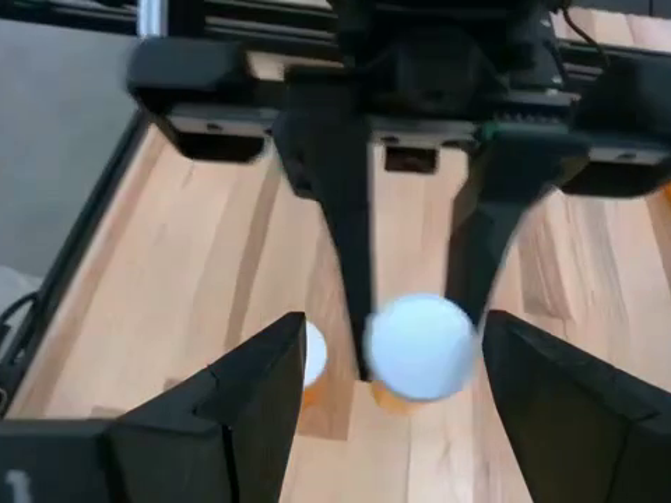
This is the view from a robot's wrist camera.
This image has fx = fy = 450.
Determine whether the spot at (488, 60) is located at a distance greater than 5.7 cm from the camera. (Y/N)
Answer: Y
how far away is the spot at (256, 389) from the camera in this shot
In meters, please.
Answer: About 0.068 m
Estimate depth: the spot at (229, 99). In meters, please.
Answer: About 0.145 m
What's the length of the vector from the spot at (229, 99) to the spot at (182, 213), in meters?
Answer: About 0.280 m
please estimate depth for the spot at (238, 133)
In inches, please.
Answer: About 6.2 in
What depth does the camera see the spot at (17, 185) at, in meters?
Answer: About 1.451 m
